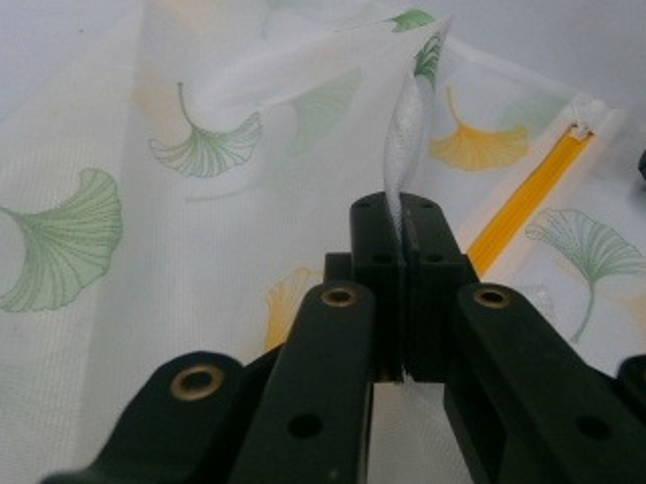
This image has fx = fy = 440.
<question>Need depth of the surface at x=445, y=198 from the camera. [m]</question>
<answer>About 0.184 m</answer>
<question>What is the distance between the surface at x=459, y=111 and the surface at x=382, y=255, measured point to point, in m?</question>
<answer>About 0.156 m</answer>
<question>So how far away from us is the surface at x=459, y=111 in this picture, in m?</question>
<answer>About 0.218 m</answer>
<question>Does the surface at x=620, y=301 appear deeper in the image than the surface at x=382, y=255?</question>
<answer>Yep</answer>
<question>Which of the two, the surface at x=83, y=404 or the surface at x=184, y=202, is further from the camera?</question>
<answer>The surface at x=184, y=202</answer>
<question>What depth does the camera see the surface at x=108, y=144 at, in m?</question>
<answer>About 0.210 m</answer>
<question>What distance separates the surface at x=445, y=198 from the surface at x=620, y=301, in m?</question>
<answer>About 0.079 m</answer>
